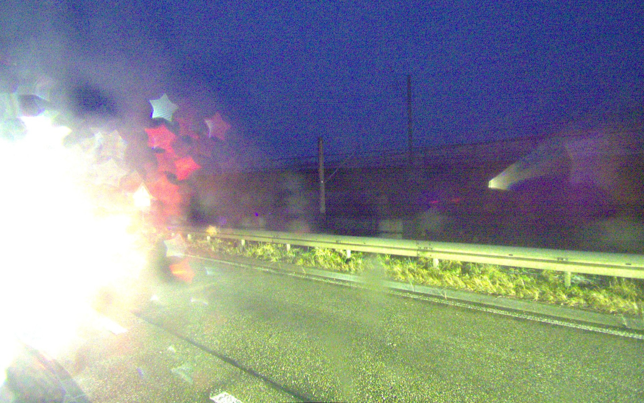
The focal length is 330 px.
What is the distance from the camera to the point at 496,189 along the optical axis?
55.6ft

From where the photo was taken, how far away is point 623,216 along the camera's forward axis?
58.6 feet

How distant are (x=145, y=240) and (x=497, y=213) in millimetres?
21343

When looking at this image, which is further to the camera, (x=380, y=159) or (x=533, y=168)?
(x=380, y=159)

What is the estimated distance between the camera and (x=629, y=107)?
57.2ft

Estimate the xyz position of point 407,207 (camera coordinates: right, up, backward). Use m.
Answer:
(7.24, -0.53, -26.81)

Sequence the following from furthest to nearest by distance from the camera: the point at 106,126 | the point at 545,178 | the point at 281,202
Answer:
the point at 281,202, the point at 106,126, the point at 545,178

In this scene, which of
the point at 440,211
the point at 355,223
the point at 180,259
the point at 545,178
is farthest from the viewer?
the point at 355,223

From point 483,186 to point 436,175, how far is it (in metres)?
2.60

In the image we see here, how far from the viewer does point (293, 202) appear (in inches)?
1453

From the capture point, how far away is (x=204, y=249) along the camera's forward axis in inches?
404

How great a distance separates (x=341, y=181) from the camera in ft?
69.3

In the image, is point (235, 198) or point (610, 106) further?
point (235, 198)

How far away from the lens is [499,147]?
72.2 feet

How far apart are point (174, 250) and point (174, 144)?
7.25 metres

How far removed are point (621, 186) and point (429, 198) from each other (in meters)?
12.4

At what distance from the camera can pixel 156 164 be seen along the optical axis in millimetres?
16352

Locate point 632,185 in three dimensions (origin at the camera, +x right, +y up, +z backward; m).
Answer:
(12.65, 0.56, -13.40)

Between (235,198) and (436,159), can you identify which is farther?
(235,198)

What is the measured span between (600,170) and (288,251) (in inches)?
489

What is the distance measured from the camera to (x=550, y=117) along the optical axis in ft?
65.1

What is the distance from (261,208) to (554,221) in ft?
76.2

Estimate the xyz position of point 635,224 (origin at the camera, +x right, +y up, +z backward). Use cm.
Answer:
(1668, -121, -1755)
